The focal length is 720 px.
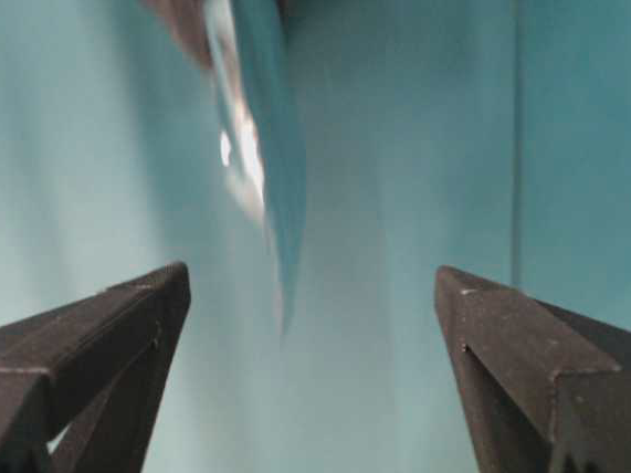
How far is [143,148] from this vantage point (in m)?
0.347

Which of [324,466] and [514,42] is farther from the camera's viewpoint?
[324,466]

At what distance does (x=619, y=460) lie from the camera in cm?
7.6

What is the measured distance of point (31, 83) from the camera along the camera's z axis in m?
0.328

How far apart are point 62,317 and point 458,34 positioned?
0.907 feet

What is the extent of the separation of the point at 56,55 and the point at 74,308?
0.779 feet

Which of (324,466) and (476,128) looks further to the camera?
(324,466)

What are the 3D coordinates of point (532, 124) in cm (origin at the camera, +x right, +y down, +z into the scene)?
(11.0, -5.7, 36.8)

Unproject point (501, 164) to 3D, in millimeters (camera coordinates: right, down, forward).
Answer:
(96, -38, 374)

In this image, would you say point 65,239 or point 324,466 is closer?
point 65,239

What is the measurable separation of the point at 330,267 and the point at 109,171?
0.123m

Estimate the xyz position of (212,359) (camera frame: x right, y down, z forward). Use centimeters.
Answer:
(-5.7, 6.9, 39.8)

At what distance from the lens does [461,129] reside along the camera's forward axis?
36.4 cm

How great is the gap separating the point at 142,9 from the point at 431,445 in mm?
300

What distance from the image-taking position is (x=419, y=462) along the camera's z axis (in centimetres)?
44.6

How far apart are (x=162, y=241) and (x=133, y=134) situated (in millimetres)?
57

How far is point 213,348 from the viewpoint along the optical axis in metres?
0.395

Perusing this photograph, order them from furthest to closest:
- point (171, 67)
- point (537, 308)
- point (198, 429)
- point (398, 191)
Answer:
point (198, 429), point (398, 191), point (171, 67), point (537, 308)

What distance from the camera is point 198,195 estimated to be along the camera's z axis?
0.359 metres

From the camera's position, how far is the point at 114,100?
33.6cm

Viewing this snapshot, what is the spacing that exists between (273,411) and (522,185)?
0.190 meters

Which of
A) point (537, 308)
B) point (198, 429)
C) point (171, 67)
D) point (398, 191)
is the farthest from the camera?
point (198, 429)

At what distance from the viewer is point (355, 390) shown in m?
0.418
